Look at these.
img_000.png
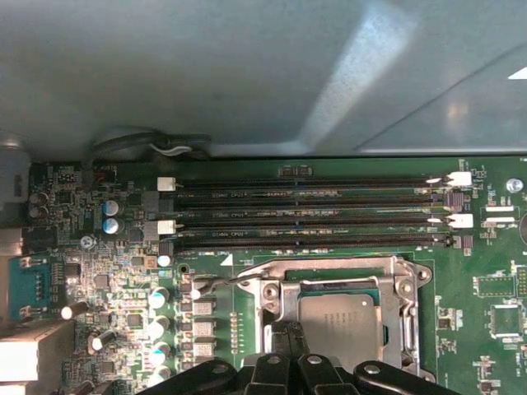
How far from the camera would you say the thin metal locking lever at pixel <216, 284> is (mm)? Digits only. 169
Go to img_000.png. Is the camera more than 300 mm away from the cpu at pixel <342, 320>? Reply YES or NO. NO
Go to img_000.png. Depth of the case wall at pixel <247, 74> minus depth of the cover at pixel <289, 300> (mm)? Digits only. -81
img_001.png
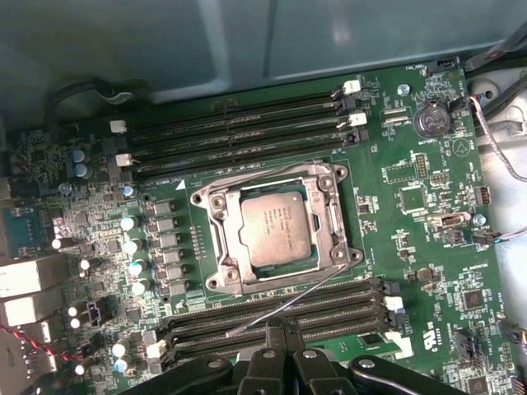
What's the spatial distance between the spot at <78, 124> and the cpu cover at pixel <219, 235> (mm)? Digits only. 115
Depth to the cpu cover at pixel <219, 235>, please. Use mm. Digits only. 205
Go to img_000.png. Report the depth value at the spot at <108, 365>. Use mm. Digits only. 168
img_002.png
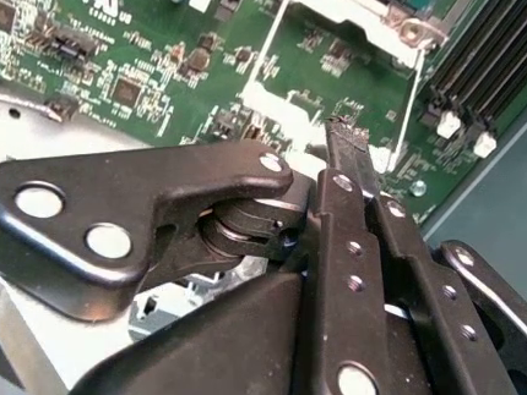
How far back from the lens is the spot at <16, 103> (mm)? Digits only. 243
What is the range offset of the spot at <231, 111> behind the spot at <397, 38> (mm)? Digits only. 35
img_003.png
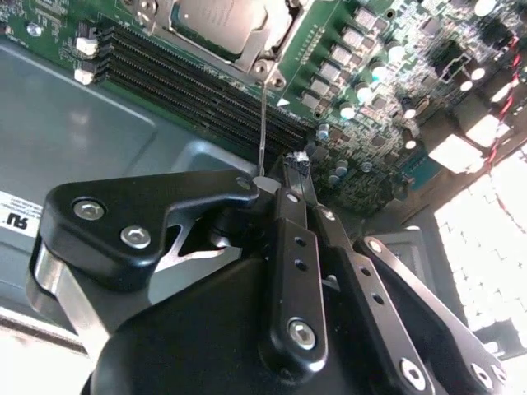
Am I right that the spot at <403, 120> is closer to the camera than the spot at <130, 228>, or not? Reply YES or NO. NO
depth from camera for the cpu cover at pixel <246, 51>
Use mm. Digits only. 178
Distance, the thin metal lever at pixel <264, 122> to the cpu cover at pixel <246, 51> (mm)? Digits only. 45
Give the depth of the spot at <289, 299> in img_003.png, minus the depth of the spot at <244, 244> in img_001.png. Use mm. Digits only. -134
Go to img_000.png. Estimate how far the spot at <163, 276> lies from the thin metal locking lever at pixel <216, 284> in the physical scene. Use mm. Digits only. 28
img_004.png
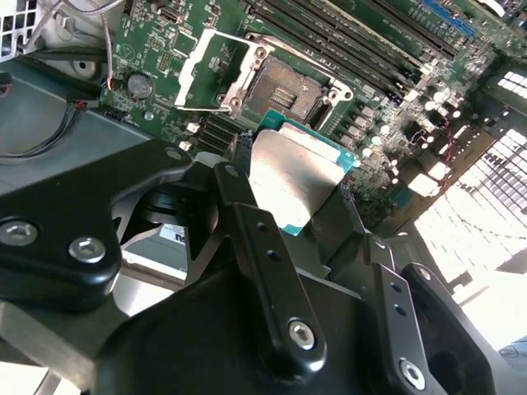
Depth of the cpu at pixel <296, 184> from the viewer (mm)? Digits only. 150
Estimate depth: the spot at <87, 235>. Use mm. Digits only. 66
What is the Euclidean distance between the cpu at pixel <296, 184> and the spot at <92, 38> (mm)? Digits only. 240
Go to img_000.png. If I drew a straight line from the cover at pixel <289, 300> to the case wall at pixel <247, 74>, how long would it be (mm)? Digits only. 116
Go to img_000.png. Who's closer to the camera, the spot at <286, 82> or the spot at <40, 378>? spot at <286, 82>
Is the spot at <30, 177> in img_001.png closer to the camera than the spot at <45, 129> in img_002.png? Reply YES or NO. YES
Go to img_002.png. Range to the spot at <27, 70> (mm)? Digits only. 222
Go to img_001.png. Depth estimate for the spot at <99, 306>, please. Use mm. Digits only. 197
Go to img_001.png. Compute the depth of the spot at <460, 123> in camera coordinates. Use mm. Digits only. 217
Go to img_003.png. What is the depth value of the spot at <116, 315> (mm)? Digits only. 66
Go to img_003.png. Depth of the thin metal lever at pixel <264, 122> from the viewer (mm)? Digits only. 207
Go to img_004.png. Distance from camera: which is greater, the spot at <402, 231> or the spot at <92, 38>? spot at <402, 231>
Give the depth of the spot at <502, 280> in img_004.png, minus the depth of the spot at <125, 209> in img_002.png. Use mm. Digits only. 129
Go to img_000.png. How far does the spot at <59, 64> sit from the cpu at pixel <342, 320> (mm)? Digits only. 153
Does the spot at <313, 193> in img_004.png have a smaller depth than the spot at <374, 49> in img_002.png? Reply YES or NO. YES
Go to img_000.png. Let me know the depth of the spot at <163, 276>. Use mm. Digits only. 170
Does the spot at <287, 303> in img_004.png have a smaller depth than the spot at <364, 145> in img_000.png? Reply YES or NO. YES
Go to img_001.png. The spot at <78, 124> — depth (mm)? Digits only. 207
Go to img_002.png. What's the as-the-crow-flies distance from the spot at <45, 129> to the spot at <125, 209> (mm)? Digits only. 201
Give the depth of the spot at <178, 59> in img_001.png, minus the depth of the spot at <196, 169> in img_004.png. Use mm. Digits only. 52
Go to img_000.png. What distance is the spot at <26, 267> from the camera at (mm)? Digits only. 163
